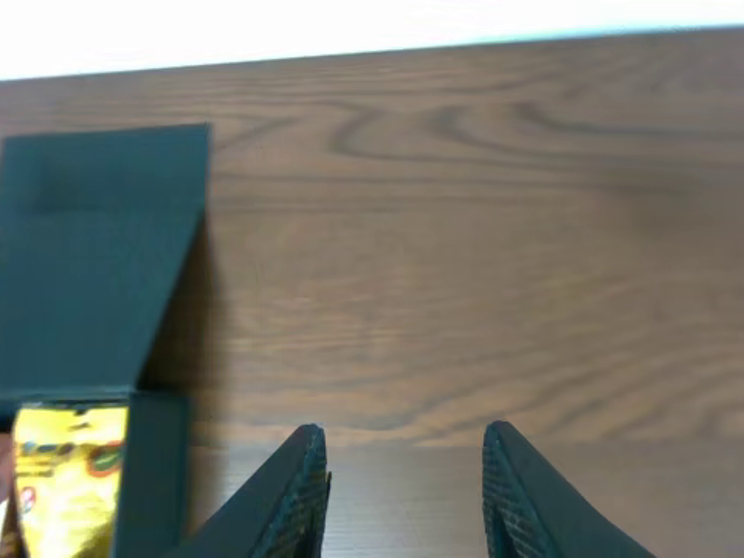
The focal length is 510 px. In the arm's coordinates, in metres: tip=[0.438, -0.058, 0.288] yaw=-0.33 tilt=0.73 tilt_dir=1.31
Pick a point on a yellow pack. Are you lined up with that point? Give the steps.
Yellow pack: at (67, 440)
Spot straight below the gripper: (423, 437)
Gap right in the image ≈ -0.249 m
Gap up in the image ≈ -0.006 m
Image right, in the arm's axes = (cos(yaw), sin(yaw)) = (cos(-0.33), sin(-0.33)) = (0.946, -0.324)
Image up, in the arm's axes = (-sin(yaw), cos(yaw)) = (0.324, 0.946)
Move = gap right × image right + gap up × image up = -0.249 × (0.946, -0.324) + (-0.006) × (0.324, 0.946) = (-0.237, 0.075) m
Target = tip + move = (0.438, -0.058) + (-0.237, 0.075) = (0.201, 0.017) m
Distance to move = √((-0.237)² + 0.075²) = 0.249 m
Lined up (within 0.02 m)? 0.249 ≥ 0.02, so no
